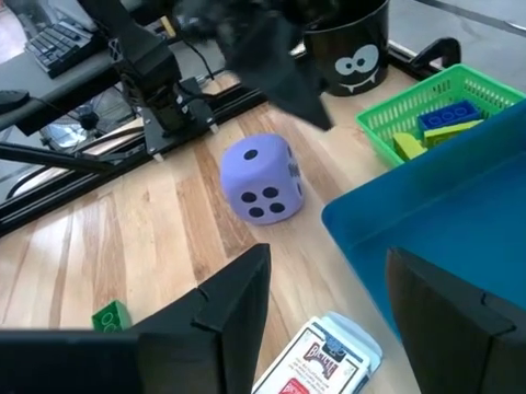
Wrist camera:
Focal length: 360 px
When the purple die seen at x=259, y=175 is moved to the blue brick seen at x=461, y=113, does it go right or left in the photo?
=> Right.
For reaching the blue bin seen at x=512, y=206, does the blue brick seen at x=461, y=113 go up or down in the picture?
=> Down.
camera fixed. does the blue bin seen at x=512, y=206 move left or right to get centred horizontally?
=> Left.
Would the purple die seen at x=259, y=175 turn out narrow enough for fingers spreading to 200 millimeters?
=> Yep.
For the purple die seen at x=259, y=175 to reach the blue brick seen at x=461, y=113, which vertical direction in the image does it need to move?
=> Up.
